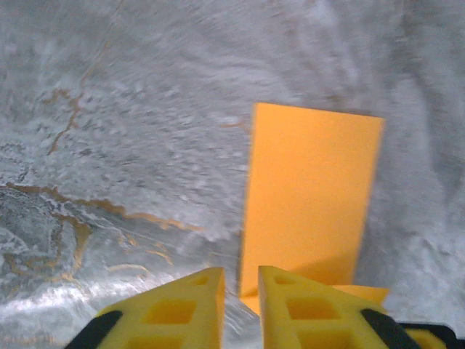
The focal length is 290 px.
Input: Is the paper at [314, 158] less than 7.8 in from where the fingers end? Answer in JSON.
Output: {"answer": true}
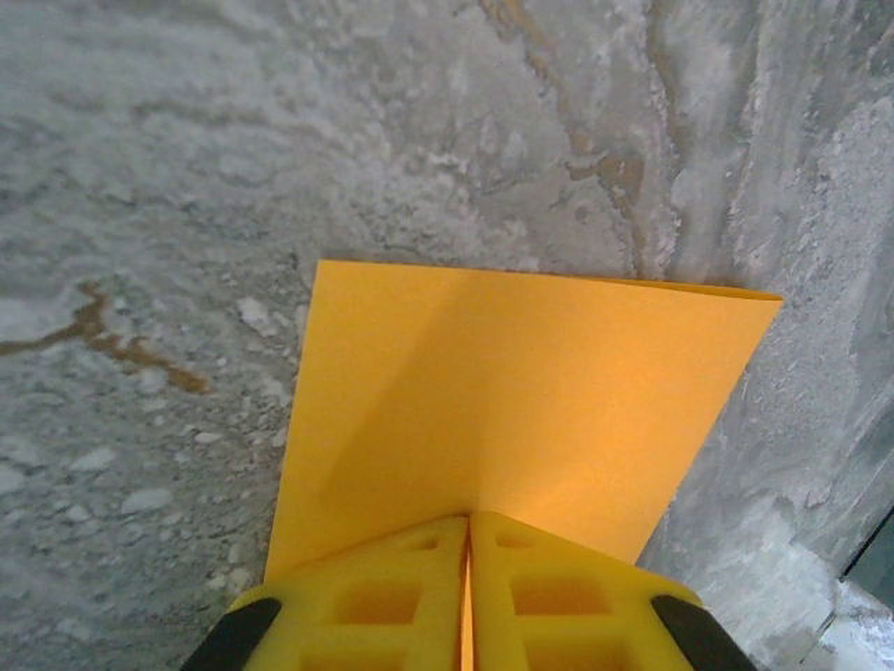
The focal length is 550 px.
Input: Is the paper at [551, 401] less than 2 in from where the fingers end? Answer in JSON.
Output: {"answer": true}
